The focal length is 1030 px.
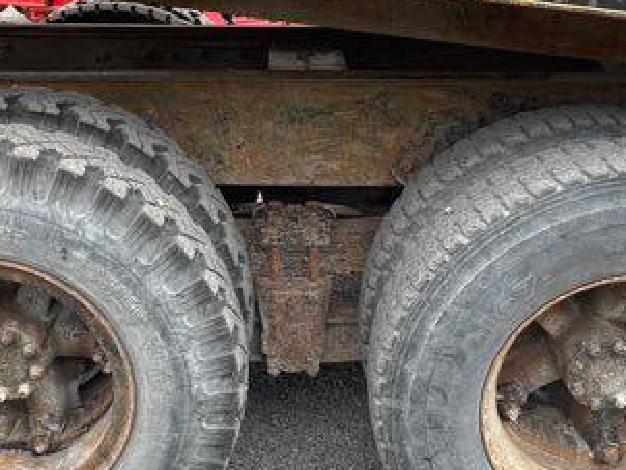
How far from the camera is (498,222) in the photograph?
240 centimetres

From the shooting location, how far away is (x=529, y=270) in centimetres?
240

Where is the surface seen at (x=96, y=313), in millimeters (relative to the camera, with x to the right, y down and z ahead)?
(-511, 187, 2405)

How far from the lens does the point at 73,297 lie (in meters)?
2.40

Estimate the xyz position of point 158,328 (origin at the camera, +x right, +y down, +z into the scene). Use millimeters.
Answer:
(-363, 220, 2397)

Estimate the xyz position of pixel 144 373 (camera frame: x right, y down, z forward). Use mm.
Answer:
(-404, 333, 2431)

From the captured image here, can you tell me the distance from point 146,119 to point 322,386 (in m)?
1.30

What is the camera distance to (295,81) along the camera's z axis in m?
2.81

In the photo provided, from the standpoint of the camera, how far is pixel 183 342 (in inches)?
95.0

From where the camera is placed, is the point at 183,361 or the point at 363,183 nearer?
the point at 183,361

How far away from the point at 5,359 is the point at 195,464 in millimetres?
573

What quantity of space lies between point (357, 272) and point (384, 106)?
0.48 meters

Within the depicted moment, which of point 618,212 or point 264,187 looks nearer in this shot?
point 618,212

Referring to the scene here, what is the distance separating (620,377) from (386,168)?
0.85 meters

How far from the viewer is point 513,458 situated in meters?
2.67

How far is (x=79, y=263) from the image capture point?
7.71 feet

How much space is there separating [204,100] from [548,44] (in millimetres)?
927

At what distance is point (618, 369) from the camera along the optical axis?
2.70 meters

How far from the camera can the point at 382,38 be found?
12.2ft

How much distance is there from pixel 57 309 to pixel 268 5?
97cm
